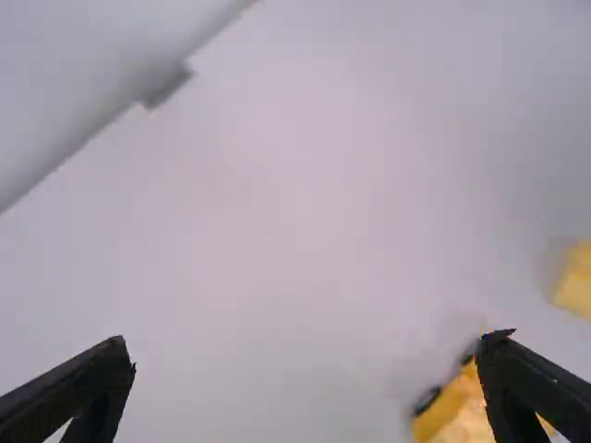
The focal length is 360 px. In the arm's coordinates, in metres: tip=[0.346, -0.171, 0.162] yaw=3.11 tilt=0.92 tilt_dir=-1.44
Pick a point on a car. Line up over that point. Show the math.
Car: pixel (452, 410)
Going straight down, the gripper lands at: (360, 382)
Error right in the image ≈ 0.058 m
Error up in the image ≈ -0.018 m
Image right, in the arm's axes = (cos(yaw), sin(yaw)) = (cos(3.11), sin(3.11)) = (-1.000, 0.032)
Image up, in the arm's axes = (-sin(yaw), cos(yaw)) = (-0.032, -1.000)
Move = error right * image right + error up * image up = 0.058 * (-1.000, 0.032) + (-0.018) * (-0.032, -1.000) = (-0.057, 0.020) m
Target = tip + move = (0.346, -0.171) + (-0.057, 0.020) = (0.289, -0.151) m
Length of the move = sqrt((-0.057)^2 + 0.020^2) = 0.060 m
Lined up before moving (within 0.02 m)? 0.060 >= 0.02, so no
